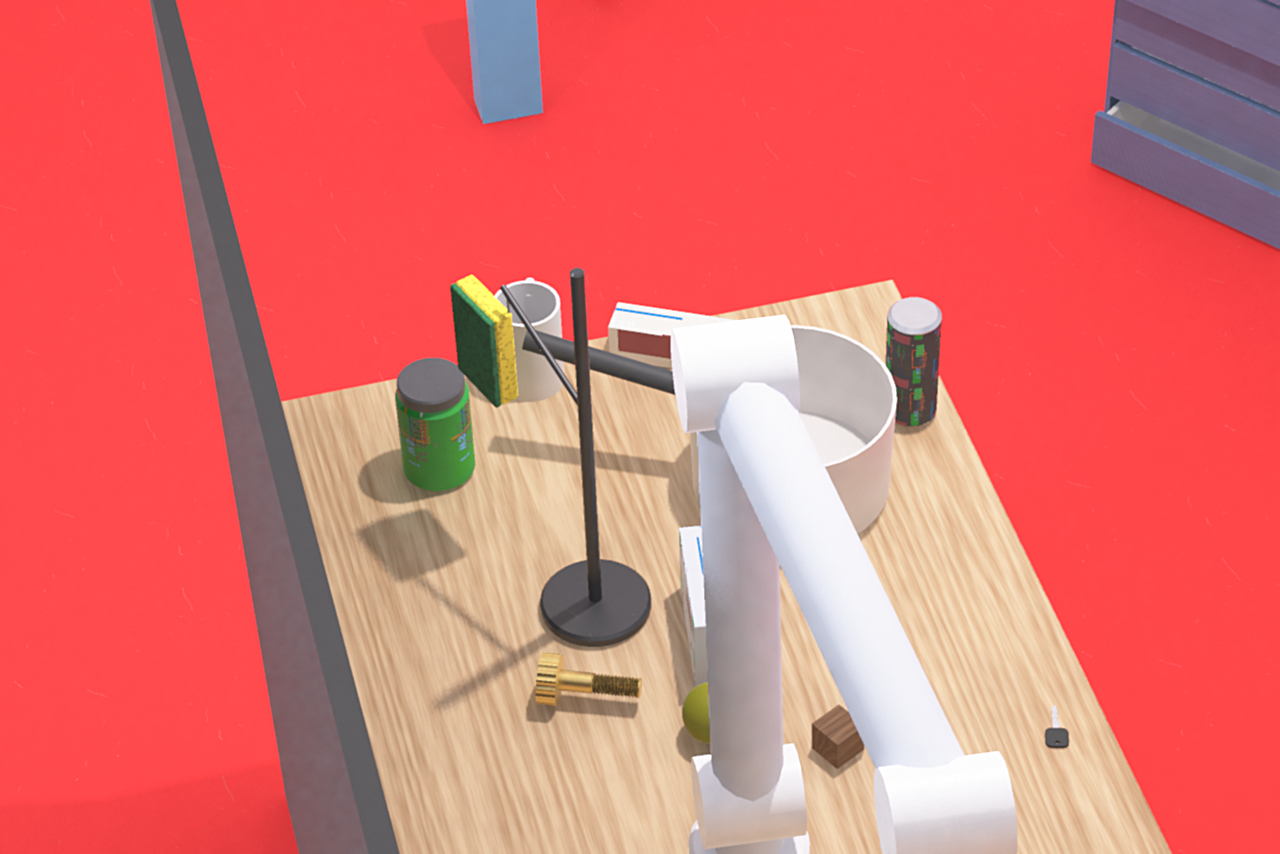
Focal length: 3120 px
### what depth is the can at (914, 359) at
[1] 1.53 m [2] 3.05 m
[2]

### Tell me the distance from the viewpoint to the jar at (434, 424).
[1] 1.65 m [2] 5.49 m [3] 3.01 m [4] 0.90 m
[3]

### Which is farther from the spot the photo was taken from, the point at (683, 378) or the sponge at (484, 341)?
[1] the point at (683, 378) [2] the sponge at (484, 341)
[2]

